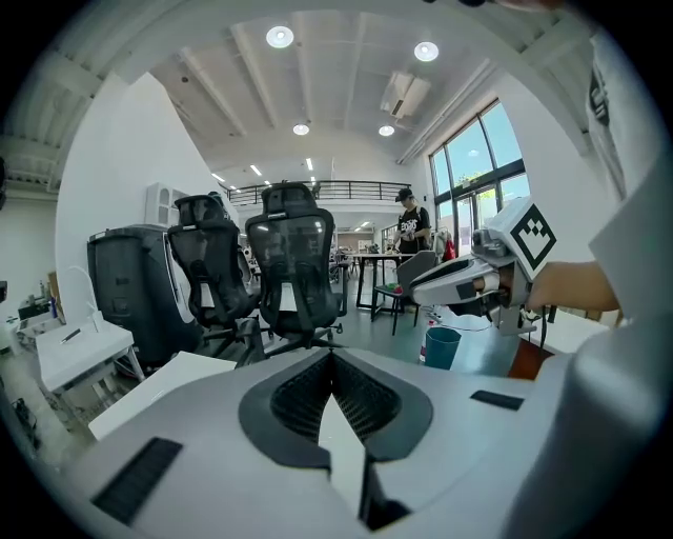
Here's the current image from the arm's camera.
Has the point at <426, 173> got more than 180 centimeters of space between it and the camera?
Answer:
yes
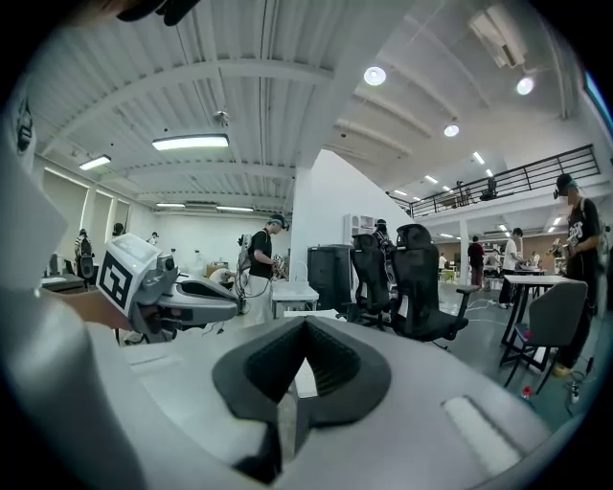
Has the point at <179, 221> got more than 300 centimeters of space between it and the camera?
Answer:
yes
